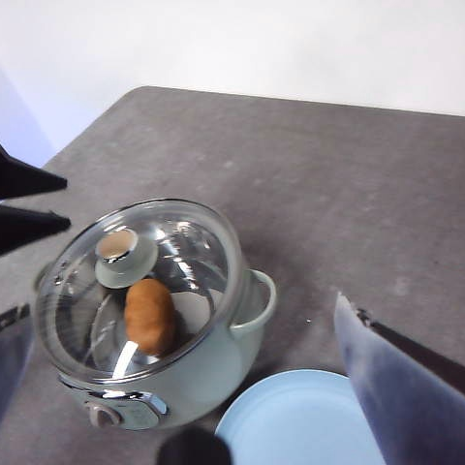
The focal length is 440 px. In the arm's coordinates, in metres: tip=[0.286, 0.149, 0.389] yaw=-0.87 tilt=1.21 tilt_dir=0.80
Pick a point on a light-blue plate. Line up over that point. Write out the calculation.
Light-blue plate: at (296, 426)
Spot straight below the gripper: below the image
Offset right in the image ≈ 0.024 m
Offset up in the image ≈ 0.117 m
Image right, in the arm's axes = (cos(yaw), sin(yaw)) = (cos(-0.87), sin(-0.87)) = (0.645, -0.764)
Image up, in the arm's axes = (-sin(yaw), cos(yaw)) = (0.764, 0.645)
Move = offset right × image right + offset up × image up = 0.024 × (0.645, -0.764) + 0.117 × (0.764, 0.645) = (0.105, 0.057) m
New position = tip + move = (0.286, 0.149) + (0.105, 0.057) = (0.391, 0.206) m
Length of the move = √(0.105² + 0.057²) = 0.119 m
Lined up before moving (within 0.02 m)? 0.119 ≥ 0.02, so no
